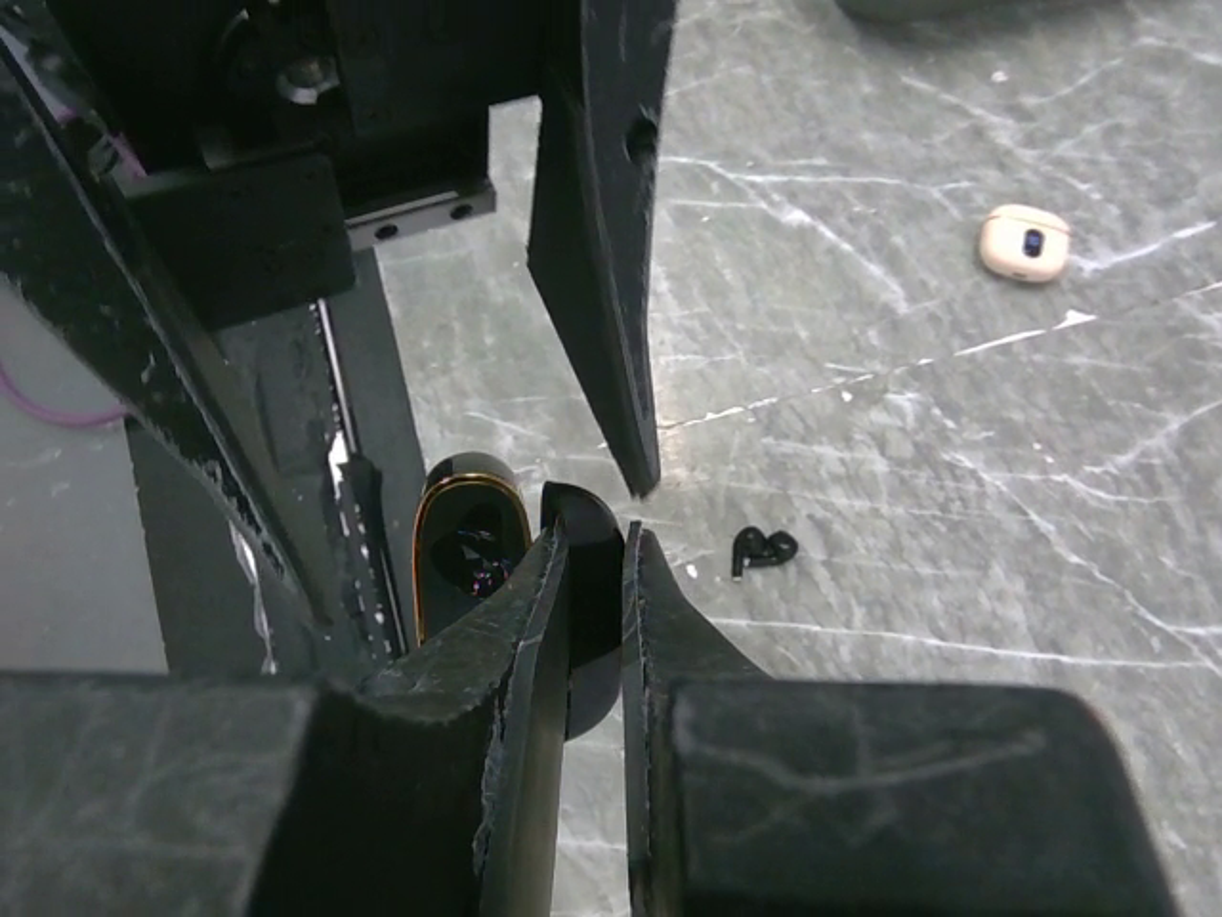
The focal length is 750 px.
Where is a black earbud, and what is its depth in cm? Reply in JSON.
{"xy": [757, 549], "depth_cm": 42.7}
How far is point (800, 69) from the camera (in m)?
0.501
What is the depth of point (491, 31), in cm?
14.0
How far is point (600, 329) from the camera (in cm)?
16.6
